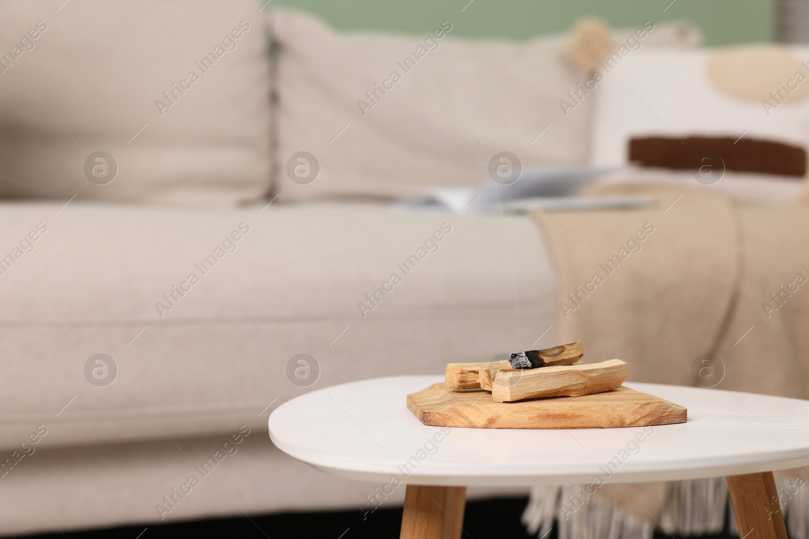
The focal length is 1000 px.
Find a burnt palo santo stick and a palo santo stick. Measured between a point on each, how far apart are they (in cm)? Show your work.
Burnt palo santo stick: pixel (548, 356), depth ≈ 70.2 cm
Palo santo stick: pixel (558, 381), depth ≈ 67.2 cm
Offset across the image ≈ 1.4 cm
Depth offset = 70.2 - 67.2 = 3.0 cm
Distance = √(offset across the image² + depth offset²) = √(1.4² + 3.0²) = 3.3 cm
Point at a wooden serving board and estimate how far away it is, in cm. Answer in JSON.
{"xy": [543, 410], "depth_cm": 65.2}
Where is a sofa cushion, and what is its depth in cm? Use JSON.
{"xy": [420, 107], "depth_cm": 170.2}
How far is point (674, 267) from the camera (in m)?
1.133
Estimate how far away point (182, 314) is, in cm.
104.1
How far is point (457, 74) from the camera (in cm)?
174.2
